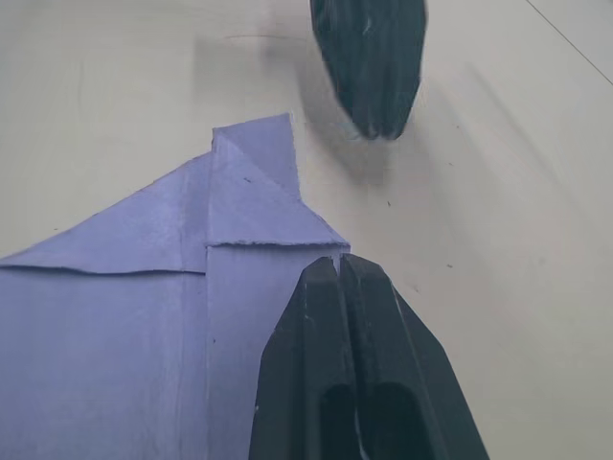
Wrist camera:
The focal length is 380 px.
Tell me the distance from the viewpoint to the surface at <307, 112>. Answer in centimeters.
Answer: The camera sees the surface at <307, 112> at a depth of 16.7cm.
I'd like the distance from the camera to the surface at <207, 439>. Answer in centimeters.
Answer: From the viewpoint of this photo, the surface at <207, 439> is 8.0cm away.
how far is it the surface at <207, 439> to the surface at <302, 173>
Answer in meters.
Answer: The surface at <207, 439> and the surface at <302, 173> are 0.091m apart.
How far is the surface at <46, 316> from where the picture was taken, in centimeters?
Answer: Seen from the camera, the surface at <46, 316> lies at a depth of 8.8cm.
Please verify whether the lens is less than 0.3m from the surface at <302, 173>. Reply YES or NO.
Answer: YES
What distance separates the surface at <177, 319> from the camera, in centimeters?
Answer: The camera sees the surface at <177, 319> at a depth of 9.4cm.
